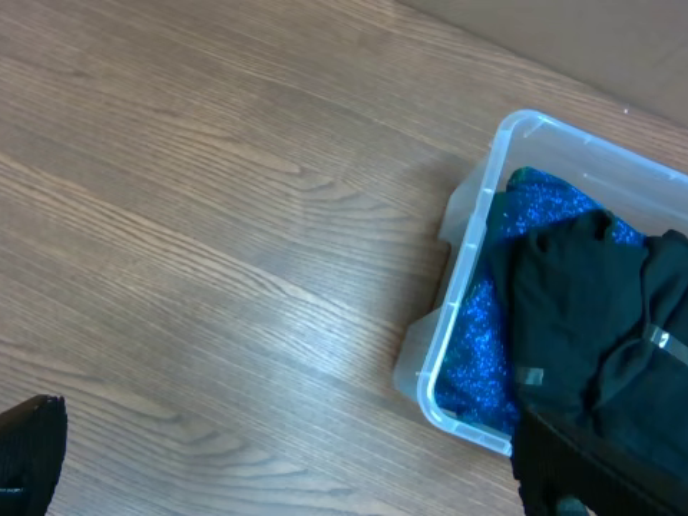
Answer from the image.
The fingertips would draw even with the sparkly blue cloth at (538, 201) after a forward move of 12 in.
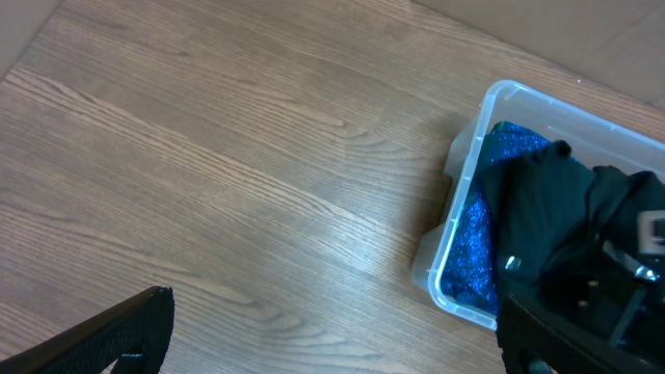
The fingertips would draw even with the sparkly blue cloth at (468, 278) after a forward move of 8 in.
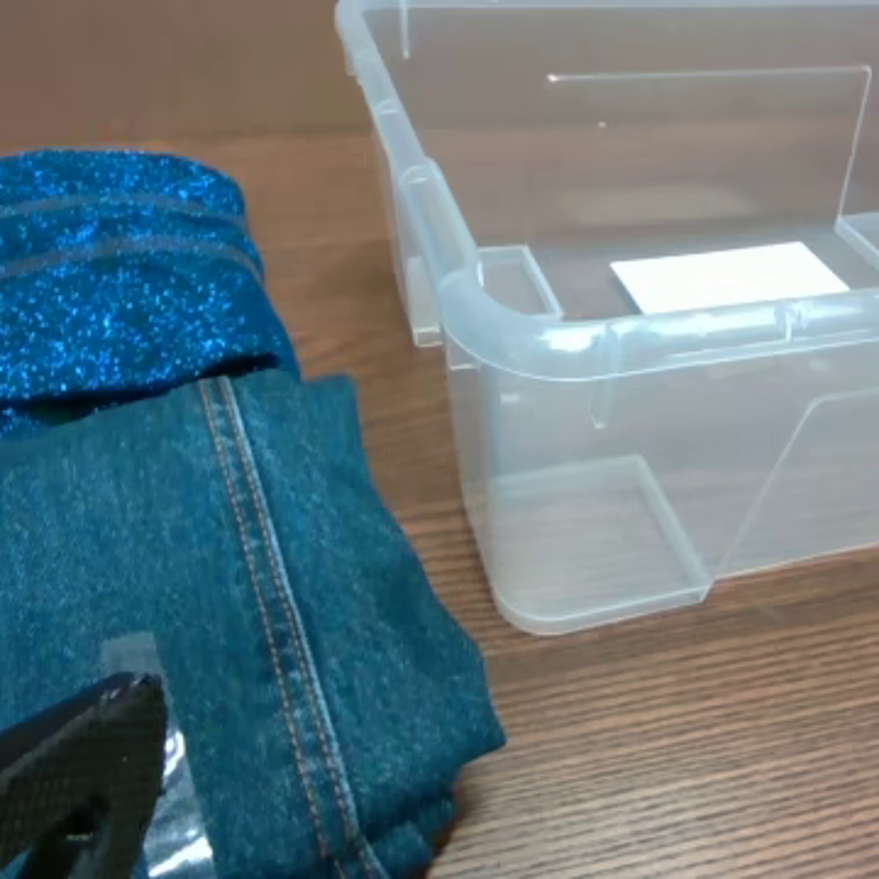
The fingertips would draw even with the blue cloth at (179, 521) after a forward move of 4 in.
